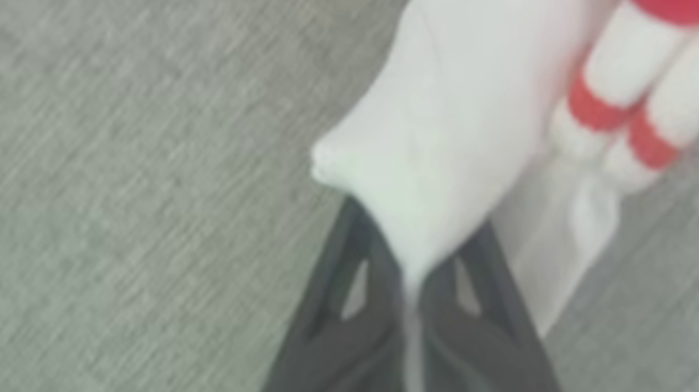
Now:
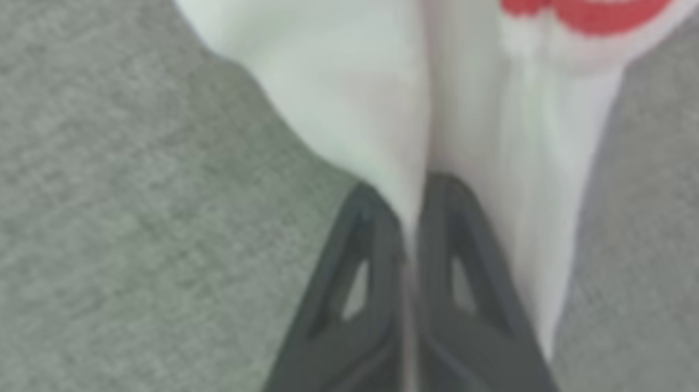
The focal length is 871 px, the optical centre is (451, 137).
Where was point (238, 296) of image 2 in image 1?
out of view
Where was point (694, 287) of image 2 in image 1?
out of view
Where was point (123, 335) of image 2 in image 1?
out of view
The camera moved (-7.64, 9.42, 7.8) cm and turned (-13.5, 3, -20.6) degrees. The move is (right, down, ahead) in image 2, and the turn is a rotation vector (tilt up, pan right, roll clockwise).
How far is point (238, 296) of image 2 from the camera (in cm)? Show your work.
Match in image 1: out of view, so can't triangulate
Depth ≈ 11.0 cm
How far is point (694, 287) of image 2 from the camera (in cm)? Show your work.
Match in image 1: out of view, so can't triangulate
Depth ≈ 11.3 cm
